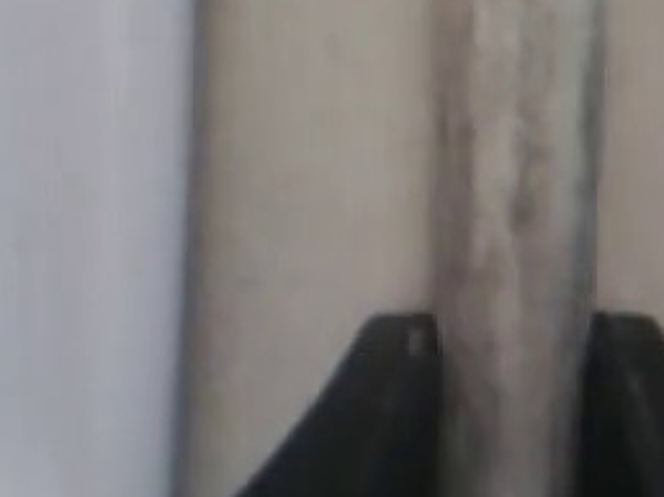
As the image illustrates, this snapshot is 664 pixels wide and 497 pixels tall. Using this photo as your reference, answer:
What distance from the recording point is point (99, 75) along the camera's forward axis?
11.4cm

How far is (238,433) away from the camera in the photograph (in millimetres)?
130

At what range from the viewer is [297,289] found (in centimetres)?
12.2

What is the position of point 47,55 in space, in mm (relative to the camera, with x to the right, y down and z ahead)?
(-25, -17, 114)

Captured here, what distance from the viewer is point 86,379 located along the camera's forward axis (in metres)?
0.126

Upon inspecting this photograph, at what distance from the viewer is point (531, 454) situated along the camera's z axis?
113 millimetres

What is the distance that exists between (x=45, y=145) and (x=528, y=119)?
0.044 metres

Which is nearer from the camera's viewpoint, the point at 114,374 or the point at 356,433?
the point at 356,433

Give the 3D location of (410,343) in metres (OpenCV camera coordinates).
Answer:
(0.007, 0.008, 0.109)

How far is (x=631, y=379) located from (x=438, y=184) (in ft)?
0.083

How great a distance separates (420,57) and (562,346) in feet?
0.092

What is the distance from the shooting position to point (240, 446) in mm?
131

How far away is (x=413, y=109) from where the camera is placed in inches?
4.43

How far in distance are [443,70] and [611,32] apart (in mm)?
15

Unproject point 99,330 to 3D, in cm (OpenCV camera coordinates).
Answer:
(-2.1, 0.7, 12.4)

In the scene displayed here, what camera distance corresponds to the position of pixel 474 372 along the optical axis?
11.3 cm

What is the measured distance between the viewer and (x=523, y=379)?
0.112m
